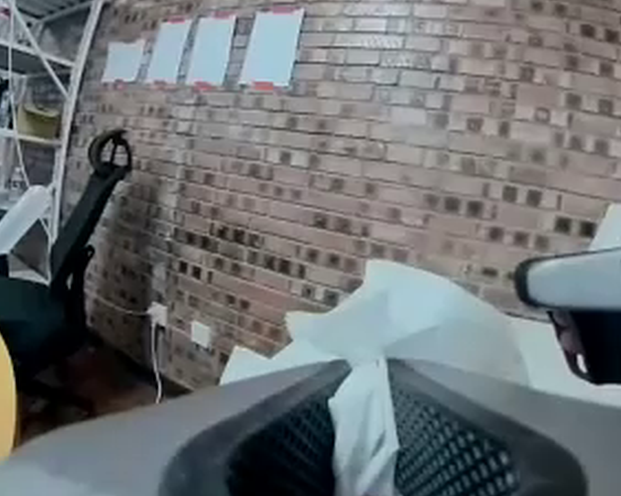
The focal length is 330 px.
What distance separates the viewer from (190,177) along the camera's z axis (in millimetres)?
1284

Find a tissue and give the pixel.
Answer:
(388, 336)

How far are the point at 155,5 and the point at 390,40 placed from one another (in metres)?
1.241

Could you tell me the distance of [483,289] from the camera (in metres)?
0.887

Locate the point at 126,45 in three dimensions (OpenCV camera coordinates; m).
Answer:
(-0.975, -0.991, 1.417)

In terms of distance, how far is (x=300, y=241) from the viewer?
3.643 feet

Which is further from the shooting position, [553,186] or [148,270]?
[148,270]

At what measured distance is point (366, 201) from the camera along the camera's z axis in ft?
3.285

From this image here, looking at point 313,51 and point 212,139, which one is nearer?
point 313,51

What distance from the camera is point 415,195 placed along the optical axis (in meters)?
0.938

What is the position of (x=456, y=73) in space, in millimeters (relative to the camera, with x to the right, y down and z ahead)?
(432, -513, 837)

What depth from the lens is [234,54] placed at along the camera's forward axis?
114.8cm

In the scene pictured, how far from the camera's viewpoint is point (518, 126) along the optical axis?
2.581 ft

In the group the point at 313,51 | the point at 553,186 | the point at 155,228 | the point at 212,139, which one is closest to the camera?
the point at 553,186

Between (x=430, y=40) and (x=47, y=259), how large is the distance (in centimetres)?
225.8

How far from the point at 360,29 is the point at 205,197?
0.832 meters

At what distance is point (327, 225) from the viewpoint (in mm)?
1064

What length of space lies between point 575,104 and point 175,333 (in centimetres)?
168.4
